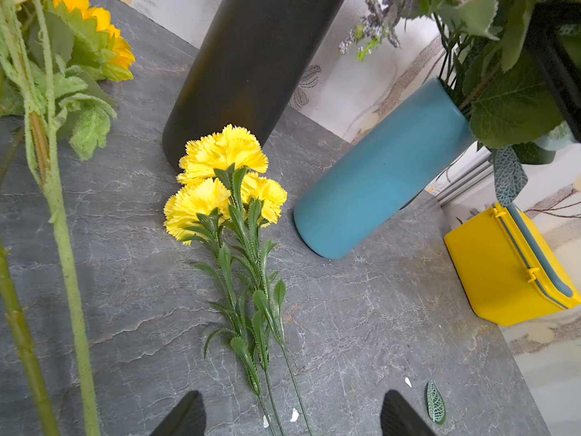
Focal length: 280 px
**Question:** Suppose the gripper picks items starting from the bottom of the frame and working up. Which of the sunflower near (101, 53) or the yellow carnation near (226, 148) does it pick second?
**Answer:** the sunflower

**Question:** Sweeping a sheet leftward across the whole view, which ends up covered first: the teal vase or the sunflower?
**Answer:** the teal vase

**Question:** If a detector's box for the sunflower landed squarely on the teal vase, is the box displaced to the left or right of where it belongs?
**Answer:** right

**Question:** Hand placement for shoving the yellow carnation toward the gripper: left or right side of it, from the camera's view?
**Answer:** left

**Question:** Viewed upside down, would the teal vase look lower in the photo than the sunflower?
**Answer:** no

